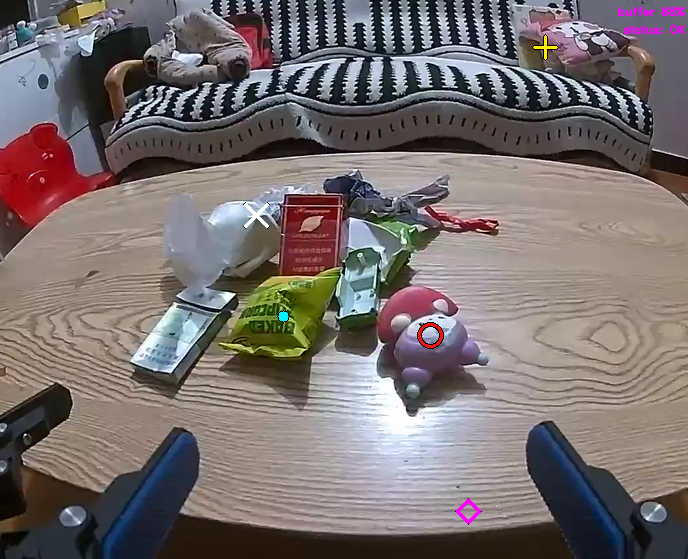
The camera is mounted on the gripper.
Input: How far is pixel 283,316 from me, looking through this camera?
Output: 284 mm
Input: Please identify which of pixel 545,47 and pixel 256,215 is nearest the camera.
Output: pixel 256,215
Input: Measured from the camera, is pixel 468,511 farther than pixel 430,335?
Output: nope
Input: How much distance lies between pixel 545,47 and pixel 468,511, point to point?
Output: 1398 mm
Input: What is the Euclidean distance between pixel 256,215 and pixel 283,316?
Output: 124 mm
